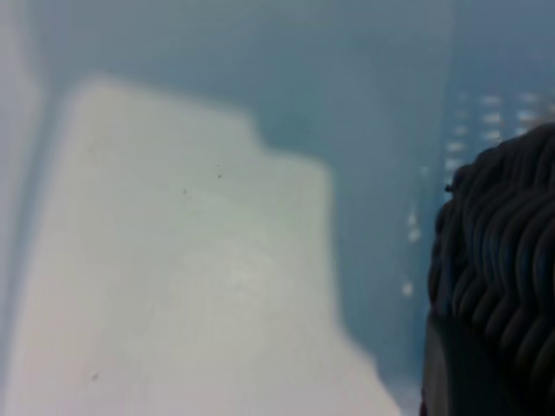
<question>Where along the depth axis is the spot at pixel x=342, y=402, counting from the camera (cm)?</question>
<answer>About 16.5 centimetres.</answer>
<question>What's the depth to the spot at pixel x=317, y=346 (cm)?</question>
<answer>About 15.6 centimetres.</answer>
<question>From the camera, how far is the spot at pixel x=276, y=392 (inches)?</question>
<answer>About 6.3 inches.</answer>
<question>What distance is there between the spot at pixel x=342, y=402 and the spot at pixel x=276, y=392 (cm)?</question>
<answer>About 2.5 centimetres.</answer>
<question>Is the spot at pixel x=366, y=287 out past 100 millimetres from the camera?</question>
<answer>Yes.</answer>
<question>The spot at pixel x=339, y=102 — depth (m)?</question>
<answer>About 0.128 metres.</answer>
